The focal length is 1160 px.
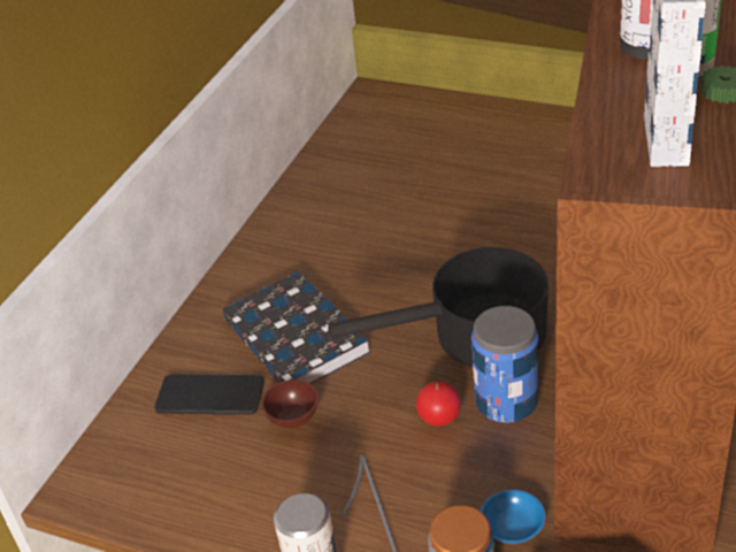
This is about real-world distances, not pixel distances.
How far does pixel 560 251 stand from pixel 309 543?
1.568 ft

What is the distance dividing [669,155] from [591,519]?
51.0 cm

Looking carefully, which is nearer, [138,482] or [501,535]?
[501,535]

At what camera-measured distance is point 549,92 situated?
2.19m

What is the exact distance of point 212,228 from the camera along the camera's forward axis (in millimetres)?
1914

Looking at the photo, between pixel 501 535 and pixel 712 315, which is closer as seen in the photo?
pixel 712 315

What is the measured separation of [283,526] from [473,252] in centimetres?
57.3

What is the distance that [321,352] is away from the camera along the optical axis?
5.635 ft

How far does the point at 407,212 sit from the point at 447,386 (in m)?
0.48

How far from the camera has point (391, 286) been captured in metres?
1.85

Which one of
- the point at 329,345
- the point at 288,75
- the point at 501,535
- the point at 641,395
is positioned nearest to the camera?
the point at 641,395

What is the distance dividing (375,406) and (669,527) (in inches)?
18.09

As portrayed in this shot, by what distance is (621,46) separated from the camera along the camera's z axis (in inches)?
51.24

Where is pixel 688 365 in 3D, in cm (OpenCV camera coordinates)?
(33.7, 9.4, 120.9)

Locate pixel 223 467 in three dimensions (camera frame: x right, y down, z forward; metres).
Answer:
(-0.199, 0.264, 1.601)

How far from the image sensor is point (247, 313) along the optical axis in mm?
1800

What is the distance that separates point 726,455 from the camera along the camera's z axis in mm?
1287

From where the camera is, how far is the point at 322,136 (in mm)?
2197

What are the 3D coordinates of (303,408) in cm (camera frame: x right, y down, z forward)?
(-9.3, 19.1, 166.3)

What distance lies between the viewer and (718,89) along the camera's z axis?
3.930 ft

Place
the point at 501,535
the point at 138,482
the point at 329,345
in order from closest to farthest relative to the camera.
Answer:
1. the point at 501,535
2. the point at 138,482
3. the point at 329,345

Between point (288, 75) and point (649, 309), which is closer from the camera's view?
point (649, 309)

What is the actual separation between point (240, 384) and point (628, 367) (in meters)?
0.67
